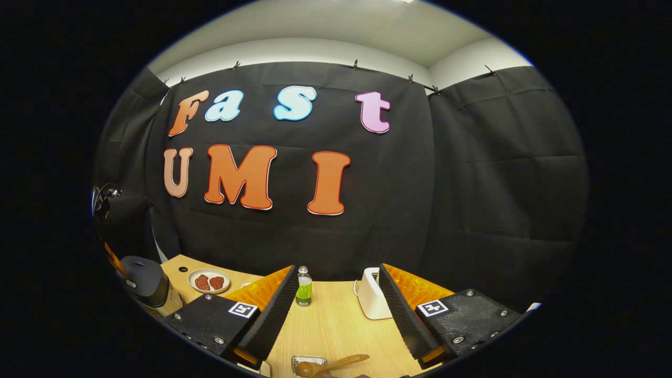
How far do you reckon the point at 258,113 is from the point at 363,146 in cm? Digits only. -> 56.5
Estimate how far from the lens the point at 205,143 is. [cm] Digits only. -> 61.4
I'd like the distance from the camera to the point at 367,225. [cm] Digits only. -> 79.9
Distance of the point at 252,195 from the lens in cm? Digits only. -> 69.9
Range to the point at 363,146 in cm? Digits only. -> 80.4
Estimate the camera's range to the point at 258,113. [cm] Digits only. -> 68.4
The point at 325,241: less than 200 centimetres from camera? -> yes
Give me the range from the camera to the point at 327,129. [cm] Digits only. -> 77.2
